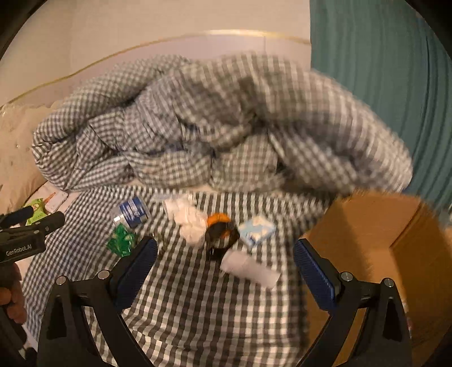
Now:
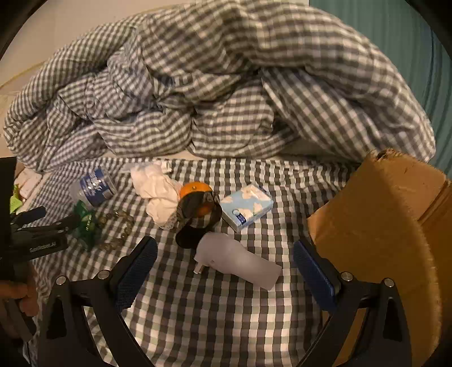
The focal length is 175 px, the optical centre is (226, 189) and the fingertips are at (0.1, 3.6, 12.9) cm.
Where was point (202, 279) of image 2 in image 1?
[224, 282]
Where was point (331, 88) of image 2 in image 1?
[320, 141]
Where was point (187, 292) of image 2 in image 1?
[213, 291]
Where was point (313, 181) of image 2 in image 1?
[307, 210]
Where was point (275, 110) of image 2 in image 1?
[278, 156]
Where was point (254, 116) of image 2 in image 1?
[262, 160]
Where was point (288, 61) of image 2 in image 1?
[288, 120]
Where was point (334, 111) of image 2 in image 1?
[321, 160]
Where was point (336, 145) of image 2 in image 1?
[323, 185]
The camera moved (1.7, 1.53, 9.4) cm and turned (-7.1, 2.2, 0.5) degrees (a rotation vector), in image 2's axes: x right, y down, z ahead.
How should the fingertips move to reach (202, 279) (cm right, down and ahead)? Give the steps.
Match in image 1: (224, 282)
Lens distortion: too large to triangulate
Estimated depth ≈ 19.2 cm
Right of the camera ≈ -3.0 cm
Down from the camera ≈ 11.0 cm
From the fingertips = (right, down, depth) - fingertips = (-3.0, 11.0, 19.2) - (0.1, 3.6, 12.9) = (-3.1, 7.4, 6.3) cm
Would closing now pinch that exact spot? no
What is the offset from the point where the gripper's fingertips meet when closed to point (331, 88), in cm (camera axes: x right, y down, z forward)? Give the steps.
Match in image 1: (320, 141)
Lens distortion: too large to triangulate
Estimated depth ≈ 17.8 cm
Right of the camera ≈ 14.5 cm
Down from the camera ≈ -13.9 cm
From the fingertips = (right, down, depth) - fingertips = (14.5, -13.9, 17.8) - (0.1, 3.6, 12.9) = (14.4, -17.5, 4.9) cm
Would closing now pinch that exact spot? no
